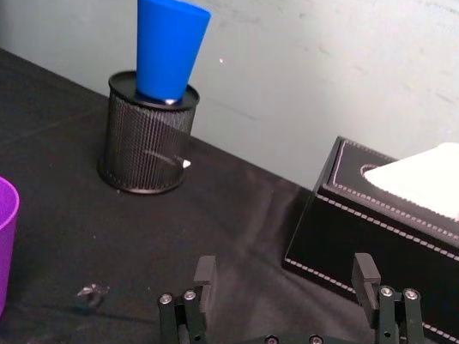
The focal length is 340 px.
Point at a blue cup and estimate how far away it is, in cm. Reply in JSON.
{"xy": [172, 25], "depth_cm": 26.9}
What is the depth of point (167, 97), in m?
0.308
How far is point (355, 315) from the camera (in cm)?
28.5
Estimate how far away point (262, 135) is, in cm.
73.1
